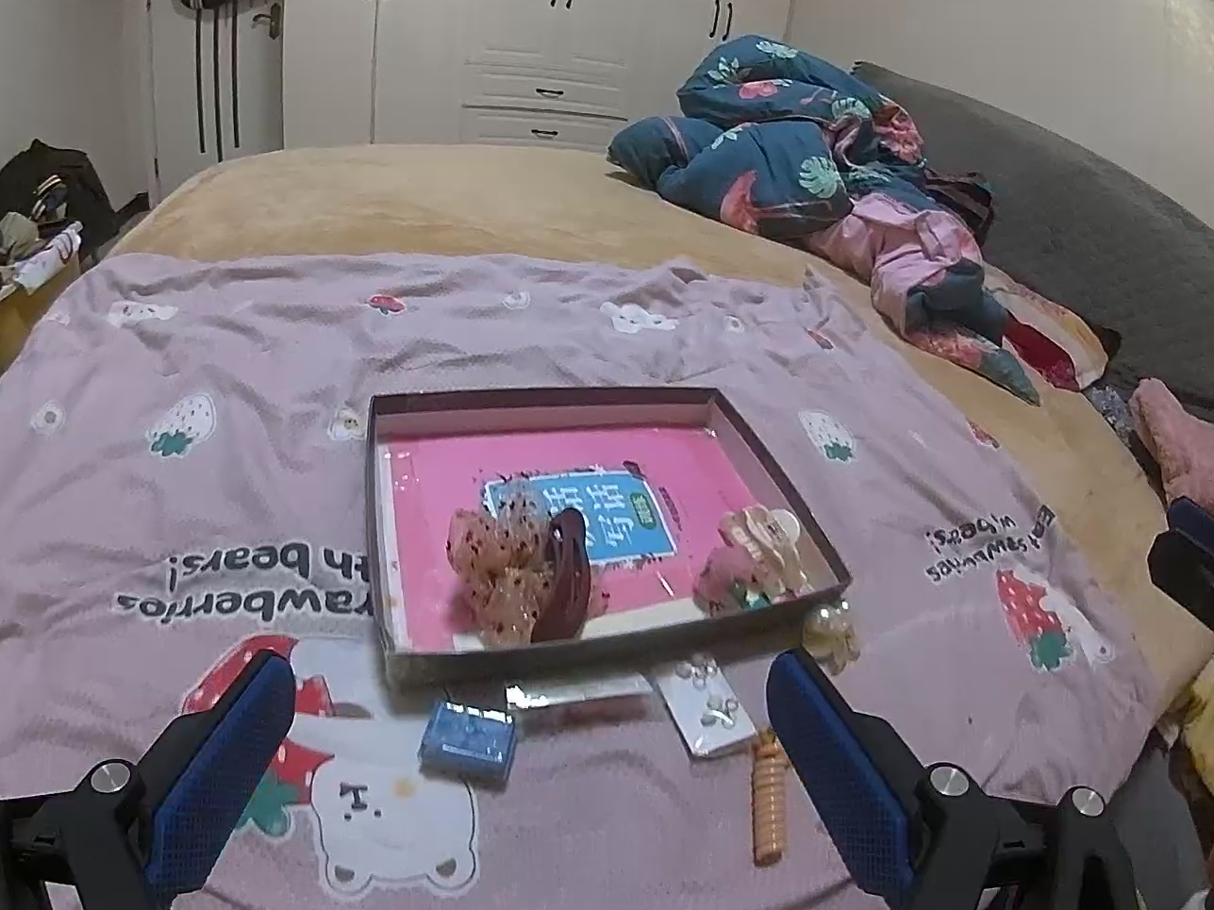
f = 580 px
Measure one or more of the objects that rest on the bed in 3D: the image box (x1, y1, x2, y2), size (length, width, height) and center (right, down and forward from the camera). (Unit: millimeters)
1. small blue box: [419, 700, 516, 785], [44, 33, 17], [-64, 139, 250] mm

